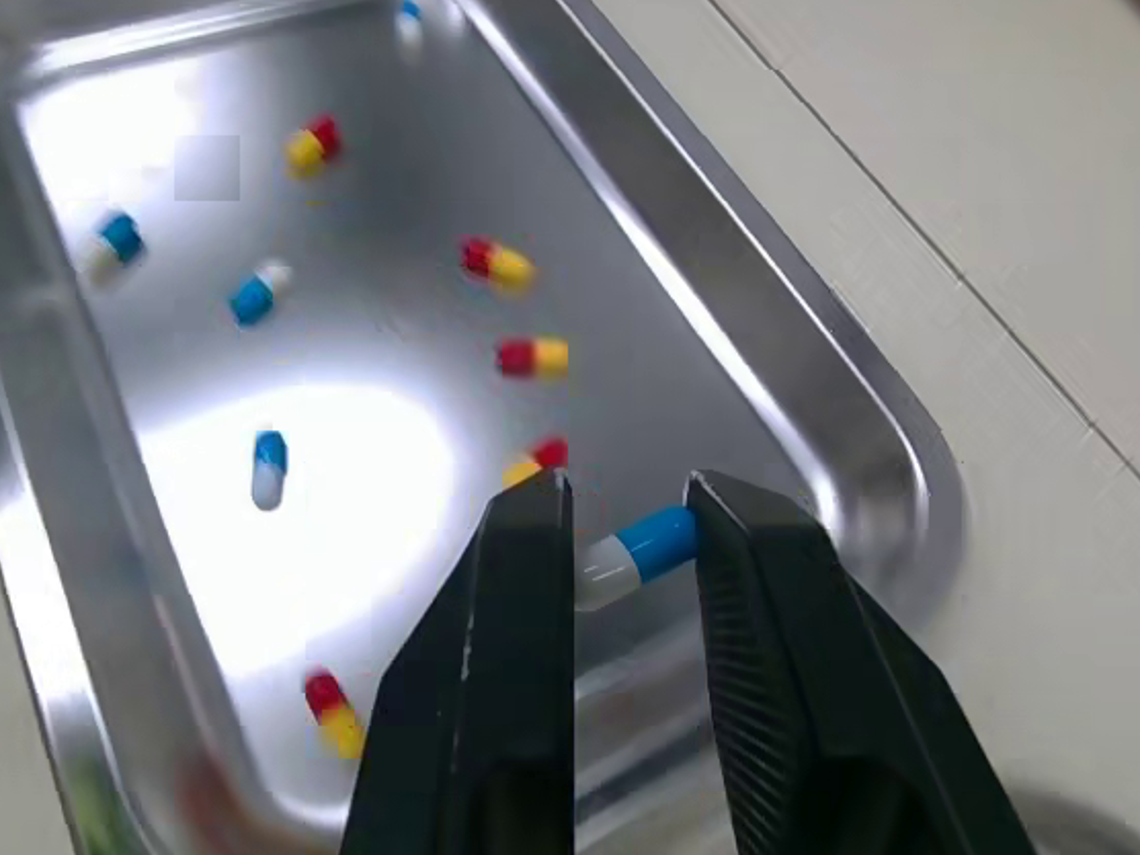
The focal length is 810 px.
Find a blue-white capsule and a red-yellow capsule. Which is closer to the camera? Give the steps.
Blue-white capsule: pixel (269, 450), depth ≈ 20.5 cm
Red-yellow capsule: pixel (489, 257), depth ≈ 23.9 cm
Depths: 20.5 < 23.9
Closer to the camera: blue-white capsule
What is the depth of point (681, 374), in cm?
23.3
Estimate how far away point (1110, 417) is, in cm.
24.7
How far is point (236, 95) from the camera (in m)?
0.26
